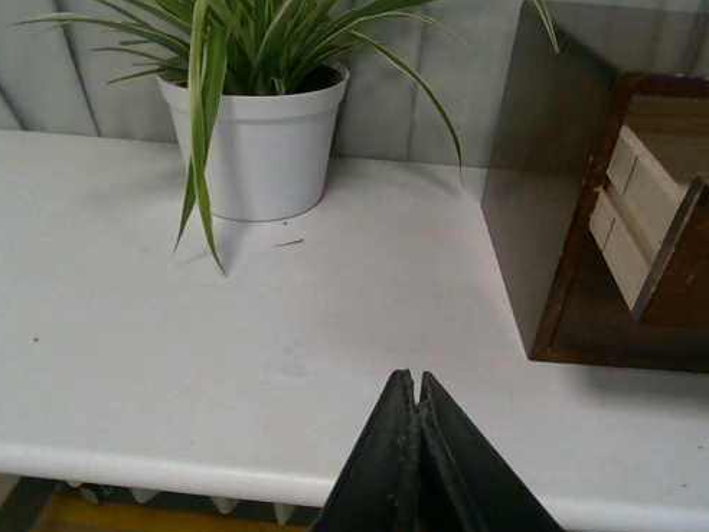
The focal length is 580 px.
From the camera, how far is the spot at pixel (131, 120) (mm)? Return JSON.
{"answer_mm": 715}
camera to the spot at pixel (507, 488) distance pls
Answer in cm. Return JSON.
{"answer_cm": 7.0}
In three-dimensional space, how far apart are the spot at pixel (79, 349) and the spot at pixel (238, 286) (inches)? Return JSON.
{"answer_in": 5.2}
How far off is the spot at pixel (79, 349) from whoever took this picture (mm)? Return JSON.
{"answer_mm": 405}
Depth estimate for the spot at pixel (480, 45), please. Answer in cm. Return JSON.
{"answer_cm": 62.9}
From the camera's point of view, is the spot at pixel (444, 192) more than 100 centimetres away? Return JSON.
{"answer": false}
